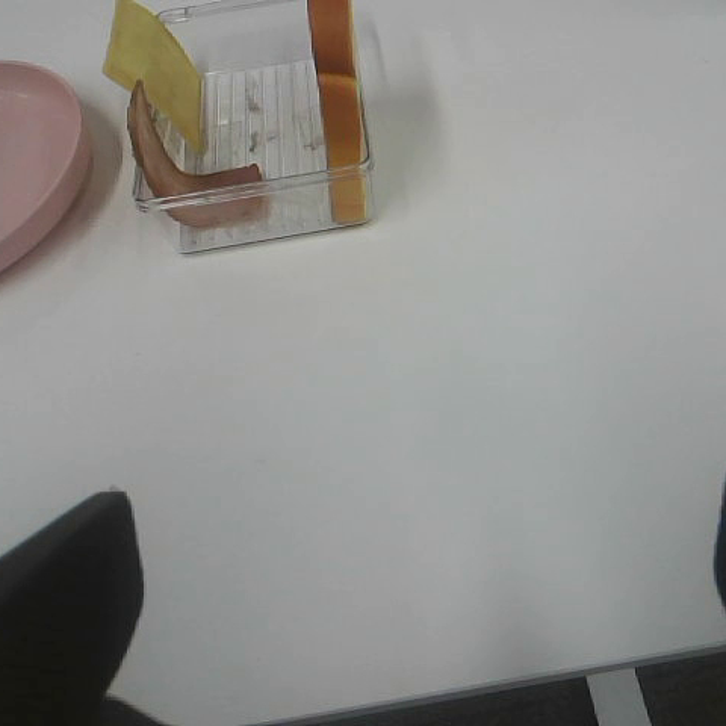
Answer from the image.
Prompt: How deep is the cheese seen at (152, 67) relative to the fingertips, in the gripper's pointing direction? (Unit: mm) Answer in JSON.
Response: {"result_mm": 398}

Prompt: The gripper must shift which way to line up with the cheese seen at (152, 67), left or right? Answer in JSON.
Response: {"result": "left"}

Prompt: Looking at this wrist-camera photo, should the end effector go up or down to be pointed right at the cheese seen at (152, 67)? Answer in JSON.
Response: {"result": "up"}

